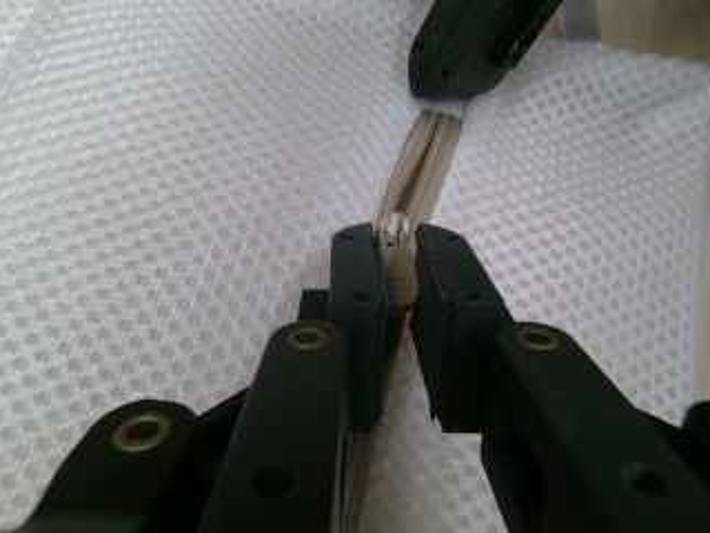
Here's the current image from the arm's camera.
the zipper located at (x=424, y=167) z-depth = 0.13 m
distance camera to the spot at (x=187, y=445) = 0.06 m
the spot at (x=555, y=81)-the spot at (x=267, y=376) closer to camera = The spot at (x=267, y=376)
